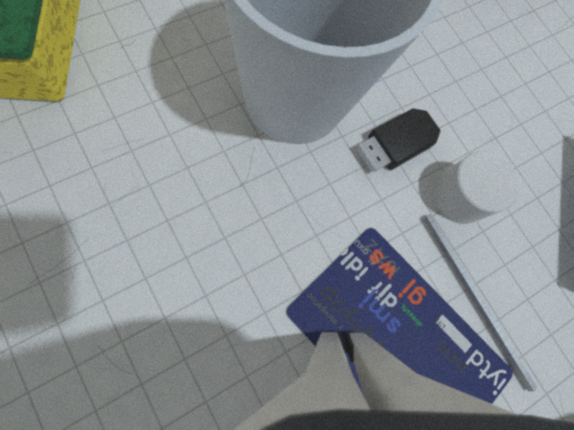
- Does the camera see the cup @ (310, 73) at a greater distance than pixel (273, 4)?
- no
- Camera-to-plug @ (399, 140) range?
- approx. 17.4cm
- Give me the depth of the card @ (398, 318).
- approx. 16.2cm
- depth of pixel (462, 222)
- approx. 17.5cm
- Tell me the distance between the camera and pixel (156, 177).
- approx. 16.5cm
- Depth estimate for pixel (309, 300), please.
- approx. 15.9cm
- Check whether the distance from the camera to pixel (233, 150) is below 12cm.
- no
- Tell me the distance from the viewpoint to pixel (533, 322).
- approx. 17.0cm
